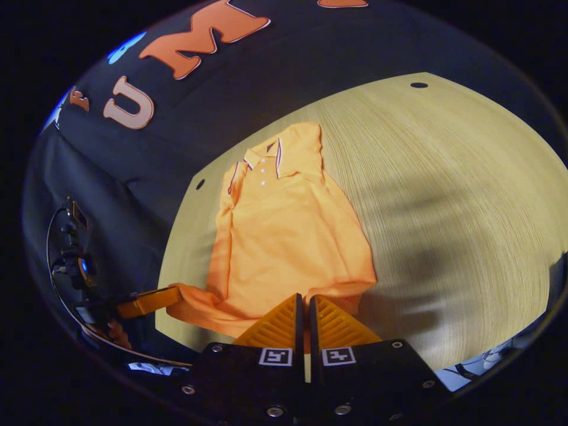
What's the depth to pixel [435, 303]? approximately 120 mm
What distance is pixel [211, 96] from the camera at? approximately 469 mm
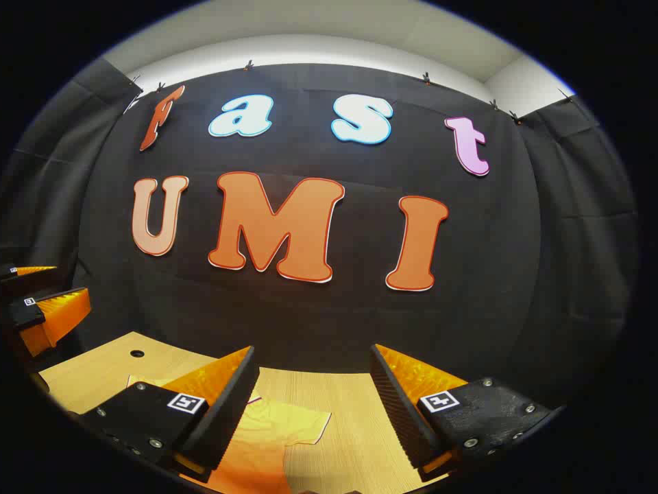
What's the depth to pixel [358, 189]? approximately 572 mm
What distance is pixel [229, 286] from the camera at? approximately 560 mm
